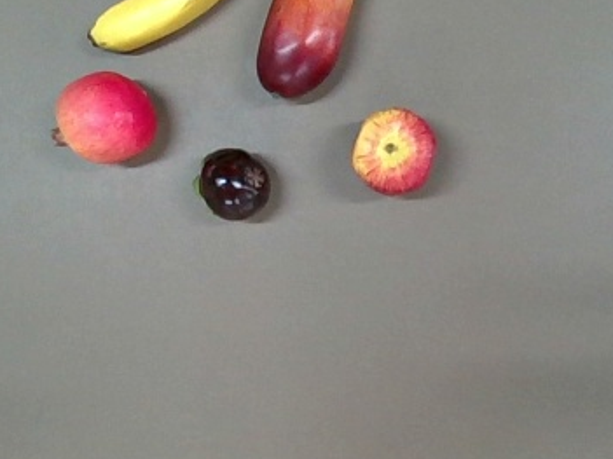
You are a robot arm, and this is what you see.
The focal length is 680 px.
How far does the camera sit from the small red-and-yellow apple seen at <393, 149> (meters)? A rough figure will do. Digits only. 0.53
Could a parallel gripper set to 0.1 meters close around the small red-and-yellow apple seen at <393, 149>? yes
